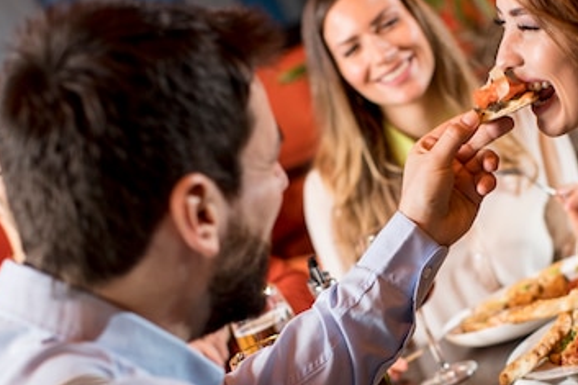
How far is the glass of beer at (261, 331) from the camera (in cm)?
188.4
